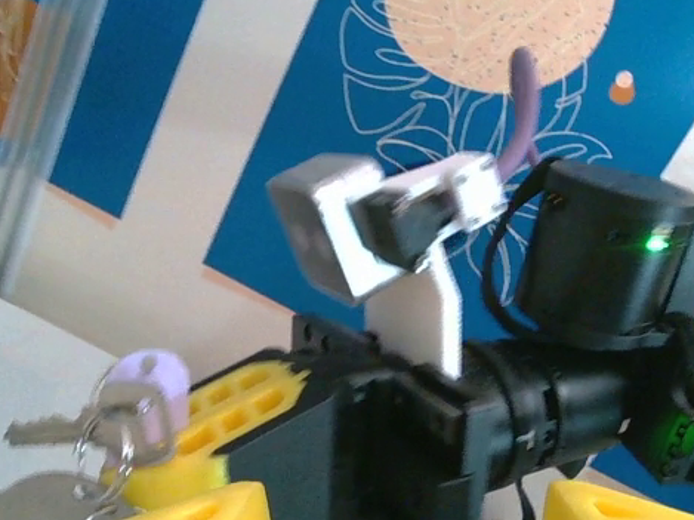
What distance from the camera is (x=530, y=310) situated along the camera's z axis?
0.220 metres

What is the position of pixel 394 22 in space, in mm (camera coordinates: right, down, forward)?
(51, -251, 630)

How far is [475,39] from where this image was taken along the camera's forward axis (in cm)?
61.9

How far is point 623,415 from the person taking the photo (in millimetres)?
228

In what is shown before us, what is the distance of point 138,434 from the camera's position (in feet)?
0.509

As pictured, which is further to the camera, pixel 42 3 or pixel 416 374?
pixel 42 3

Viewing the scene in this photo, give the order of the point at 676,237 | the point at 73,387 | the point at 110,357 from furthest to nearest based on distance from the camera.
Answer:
the point at 110,357, the point at 73,387, the point at 676,237

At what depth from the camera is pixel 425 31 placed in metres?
0.626

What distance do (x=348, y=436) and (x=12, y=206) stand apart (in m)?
0.688

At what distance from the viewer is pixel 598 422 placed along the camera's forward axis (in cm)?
22.0

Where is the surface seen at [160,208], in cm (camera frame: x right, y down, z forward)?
(-22.0, -6.0, 71.8)

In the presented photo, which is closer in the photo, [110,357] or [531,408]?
[531,408]

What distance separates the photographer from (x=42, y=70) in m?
0.679

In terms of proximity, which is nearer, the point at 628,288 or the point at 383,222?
the point at 383,222

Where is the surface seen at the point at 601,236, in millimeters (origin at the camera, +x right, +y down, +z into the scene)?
(88, -8, 195)

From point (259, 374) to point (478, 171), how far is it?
0.313 feet

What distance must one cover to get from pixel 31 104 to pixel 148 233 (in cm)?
18.5

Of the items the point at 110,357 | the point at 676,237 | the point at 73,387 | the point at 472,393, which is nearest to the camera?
the point at 472,393

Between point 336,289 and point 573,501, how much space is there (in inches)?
4.64

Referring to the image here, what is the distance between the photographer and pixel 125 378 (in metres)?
0.158

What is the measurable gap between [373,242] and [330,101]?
1.692 ft

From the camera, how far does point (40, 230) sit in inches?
29.55

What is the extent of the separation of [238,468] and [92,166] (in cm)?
65.0
